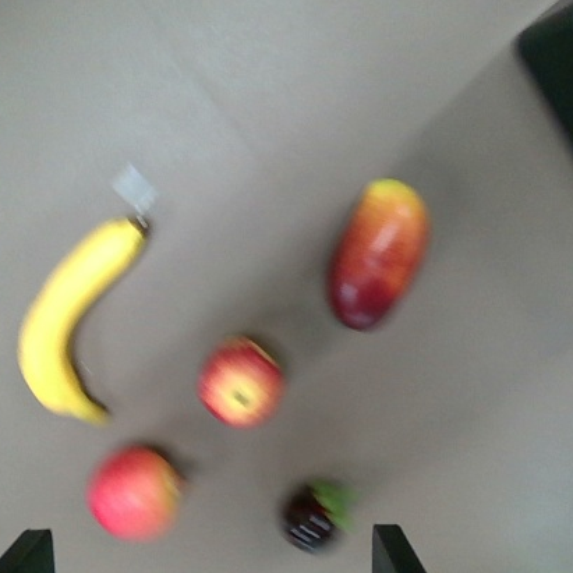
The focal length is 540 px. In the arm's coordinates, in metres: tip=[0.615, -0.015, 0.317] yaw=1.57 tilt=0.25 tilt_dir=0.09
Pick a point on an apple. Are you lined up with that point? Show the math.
Apple: at (241, 381)
Spot straight below the gripper: (229, 282)
Offset right in the image ≈ 0.009 m
Offset up in the image ≈ -0.065 m
Image right, in the arm's axes = (cos(yaw), sin(yaw)) = (cos(1.57), sin(1.57)) = (0.001, 1.000)
Image up, in the arm's axes = (-sin(yaw), cos(yaw)) = (-1.000, 0.001)
Move = offset right · image right + offset up · image up = 0.009 · (0.001, 1.000) + (-0.065) · (-1.000, 0.001) = (0.065, 0.009) m
Goal = tip + move = (0.615, -0.015) + (0.065, 0.009) = (0.680, -0.006) m
Length of the move = √(0.065² + 0.009²) = 0.066 m
Lined up (within 0.02 m)? 0.066 ≥ 0.02, so no
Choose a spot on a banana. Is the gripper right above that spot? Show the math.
Banana: at (109, 251)
Spot straight below the gripper: (229, 282)
Offset right in the image ≈ -0.092 m
Offset up in the image ≈ 0.036 m
Image right, in the arm's axes = (cos(yaw), sin(yaw)) = (cos(1.57), sin(1.57)) = (0.001, 1.000)
Image up, in the arm's axes = (-sin(yaw), cos(yaw)) = (-1.000, 0.001)
Move = offset right · image right + offset up · image up = -0.092 · (0.001, 1.000) + 0.036 · (-1.000, 0.001) = (-0.036, -0.092) m
Goal = tip + move = (0.615, -0.015) + (-0.036, -0.092) = (0.579, -0.107) m
Length of the move = √((-0.036)² + (-0.092)²) = 0.099 m
Lined up (within 0.02 m)? 0.099 ≥ 0.02, so no
